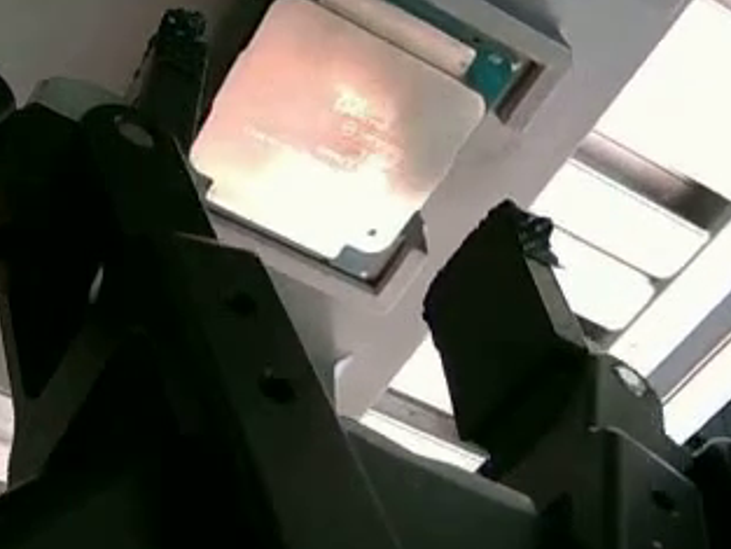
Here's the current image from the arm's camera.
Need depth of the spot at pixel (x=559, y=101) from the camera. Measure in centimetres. Its depth is about 17.9 centimetres.
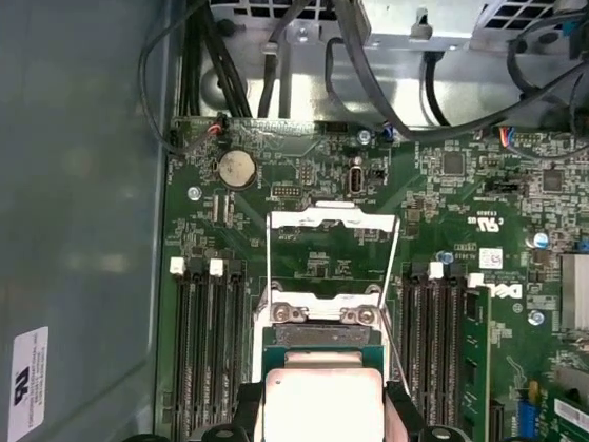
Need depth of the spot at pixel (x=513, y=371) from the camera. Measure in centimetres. Its depth is about 23.0 centimetres.
